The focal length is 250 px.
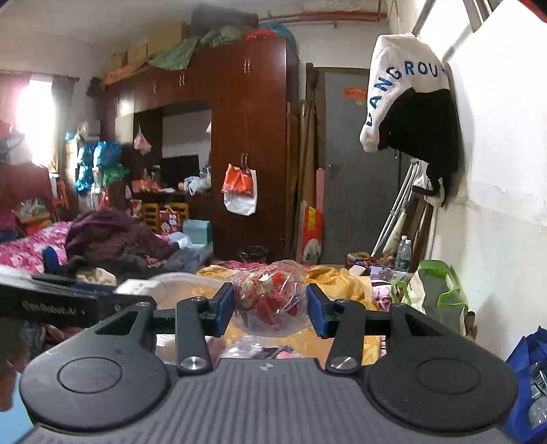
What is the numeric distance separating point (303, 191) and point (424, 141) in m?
1.656

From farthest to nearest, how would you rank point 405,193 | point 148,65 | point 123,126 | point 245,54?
1. point 123,126
2. point 148,65
3. point 245,54
4. point 405,193

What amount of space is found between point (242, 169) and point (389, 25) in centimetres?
236.1

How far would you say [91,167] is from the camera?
2576mm

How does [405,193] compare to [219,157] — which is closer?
[405,193]

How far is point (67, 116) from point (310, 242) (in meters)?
3.687

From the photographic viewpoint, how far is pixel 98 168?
2.477 metres

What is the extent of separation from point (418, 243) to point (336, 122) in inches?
60.63

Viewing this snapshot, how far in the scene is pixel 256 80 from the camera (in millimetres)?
2124

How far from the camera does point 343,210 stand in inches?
97.63

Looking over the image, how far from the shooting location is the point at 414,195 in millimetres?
1433

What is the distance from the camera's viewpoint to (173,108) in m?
2.646

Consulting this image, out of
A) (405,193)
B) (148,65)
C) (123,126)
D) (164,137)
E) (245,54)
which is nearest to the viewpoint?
(405,193)

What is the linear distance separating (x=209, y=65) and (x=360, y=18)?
177.6 cm

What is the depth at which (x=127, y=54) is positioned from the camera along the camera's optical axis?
98.68 inches

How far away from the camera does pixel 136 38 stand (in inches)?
96.44

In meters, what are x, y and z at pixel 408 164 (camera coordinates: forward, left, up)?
(2.217, -1.370, 0.641)

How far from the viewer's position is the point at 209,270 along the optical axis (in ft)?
4.096

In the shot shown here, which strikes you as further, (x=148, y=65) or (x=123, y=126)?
(x=123, y=126)

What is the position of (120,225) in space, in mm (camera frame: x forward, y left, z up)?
(1279, 861, 23)

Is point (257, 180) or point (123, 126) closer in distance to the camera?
point (257, 180)

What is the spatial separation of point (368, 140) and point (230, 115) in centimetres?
171.0

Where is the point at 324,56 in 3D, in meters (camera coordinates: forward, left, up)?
(2.323, -0.598, 1.918)
